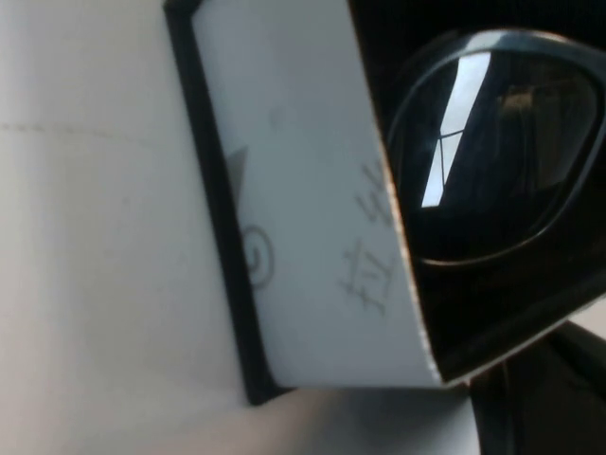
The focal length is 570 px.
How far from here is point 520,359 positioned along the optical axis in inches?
3.58

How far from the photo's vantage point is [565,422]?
0.246ft

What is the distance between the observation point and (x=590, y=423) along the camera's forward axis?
75 mm

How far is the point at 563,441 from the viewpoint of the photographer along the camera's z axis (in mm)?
71
